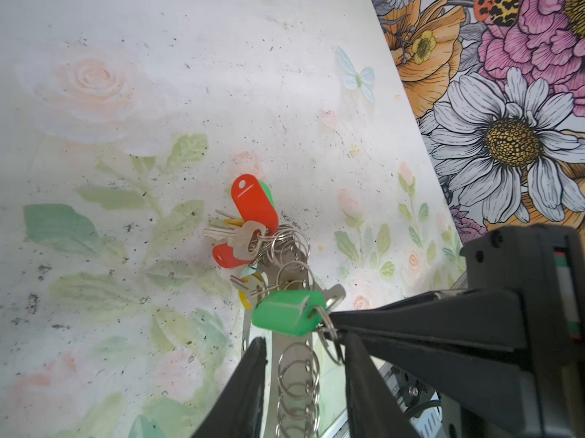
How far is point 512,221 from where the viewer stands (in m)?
0.512

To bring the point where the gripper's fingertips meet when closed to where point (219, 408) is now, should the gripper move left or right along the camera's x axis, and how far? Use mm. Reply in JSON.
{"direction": "left", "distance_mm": 23}

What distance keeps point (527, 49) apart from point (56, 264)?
738mm

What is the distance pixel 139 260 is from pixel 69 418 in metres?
0.102

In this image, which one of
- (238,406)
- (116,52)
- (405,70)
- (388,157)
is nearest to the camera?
(238,406)

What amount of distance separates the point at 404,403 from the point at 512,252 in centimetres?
32.8

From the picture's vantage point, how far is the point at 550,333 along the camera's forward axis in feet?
0.280

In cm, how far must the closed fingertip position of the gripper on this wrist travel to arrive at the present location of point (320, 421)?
23.5

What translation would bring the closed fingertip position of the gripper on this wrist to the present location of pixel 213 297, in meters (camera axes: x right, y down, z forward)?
(-0.078, 0.021, 0.144)

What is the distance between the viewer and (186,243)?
23.8 centimetres

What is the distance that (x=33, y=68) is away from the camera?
208 mm

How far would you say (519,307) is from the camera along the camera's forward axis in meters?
0.089

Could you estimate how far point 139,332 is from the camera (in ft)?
0.676

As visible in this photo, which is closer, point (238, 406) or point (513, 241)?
point (238, 406)

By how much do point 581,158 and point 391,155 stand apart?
334mm

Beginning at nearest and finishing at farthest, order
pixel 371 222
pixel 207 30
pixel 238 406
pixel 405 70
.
pixel 238 406
pixel 207 30
pixel 371 222
pixel 405 70

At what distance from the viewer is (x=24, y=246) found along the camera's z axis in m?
0.184

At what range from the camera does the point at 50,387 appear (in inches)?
6.95

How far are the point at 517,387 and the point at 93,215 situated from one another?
273 mm

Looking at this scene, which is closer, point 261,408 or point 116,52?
point 261,408

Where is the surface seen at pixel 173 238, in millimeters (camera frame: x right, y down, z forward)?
(-108, 16, 233)

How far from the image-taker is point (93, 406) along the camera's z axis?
0.607 feet

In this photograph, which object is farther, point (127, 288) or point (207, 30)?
point (207, 30)

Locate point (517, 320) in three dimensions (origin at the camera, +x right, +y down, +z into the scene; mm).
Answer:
(83, 35, 88)

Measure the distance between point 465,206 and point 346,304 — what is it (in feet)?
1.487

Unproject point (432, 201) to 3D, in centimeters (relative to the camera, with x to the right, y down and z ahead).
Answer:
(29.5, -3.5, 50.1)

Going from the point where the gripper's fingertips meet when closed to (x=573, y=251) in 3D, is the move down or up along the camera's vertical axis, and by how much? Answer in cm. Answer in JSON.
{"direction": "up", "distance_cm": 3.6}
